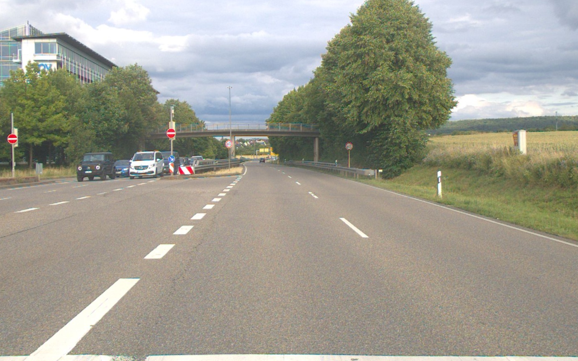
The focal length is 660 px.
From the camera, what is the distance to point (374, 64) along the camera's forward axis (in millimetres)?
47178

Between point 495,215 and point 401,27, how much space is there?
108ft

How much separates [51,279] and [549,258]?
7.21 meters

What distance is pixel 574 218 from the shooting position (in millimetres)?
16419

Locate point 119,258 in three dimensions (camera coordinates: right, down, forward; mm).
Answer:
(-2505, 1108, 9783)

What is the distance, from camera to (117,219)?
15.9 meters

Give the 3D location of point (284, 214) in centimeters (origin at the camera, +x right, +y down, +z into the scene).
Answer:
(-11, 84, 1732)

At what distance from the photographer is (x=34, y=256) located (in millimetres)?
10071

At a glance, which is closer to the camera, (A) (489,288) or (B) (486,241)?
(A) (489,288)

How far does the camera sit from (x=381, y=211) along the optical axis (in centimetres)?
1875

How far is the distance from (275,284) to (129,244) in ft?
14.3

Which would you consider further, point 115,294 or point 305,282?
point 305,282

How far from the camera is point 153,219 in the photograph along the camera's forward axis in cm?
1609

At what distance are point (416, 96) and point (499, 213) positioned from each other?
29.7 m

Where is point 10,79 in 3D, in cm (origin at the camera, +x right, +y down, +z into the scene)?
(-3220, -1105, 7537)

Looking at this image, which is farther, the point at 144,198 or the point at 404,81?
the point at 404,81

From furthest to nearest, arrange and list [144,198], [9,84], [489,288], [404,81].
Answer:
[9,84], [404,81], [144,198], [489,288]

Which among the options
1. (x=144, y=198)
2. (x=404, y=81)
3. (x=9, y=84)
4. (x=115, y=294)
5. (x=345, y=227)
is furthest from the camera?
(x=9, y=84)

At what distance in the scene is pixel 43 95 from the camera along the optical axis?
251ft

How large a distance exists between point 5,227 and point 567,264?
1115 centimetres

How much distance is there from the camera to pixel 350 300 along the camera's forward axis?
7129 millimetres

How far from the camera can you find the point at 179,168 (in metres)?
45.6

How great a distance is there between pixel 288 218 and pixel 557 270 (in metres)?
8.19
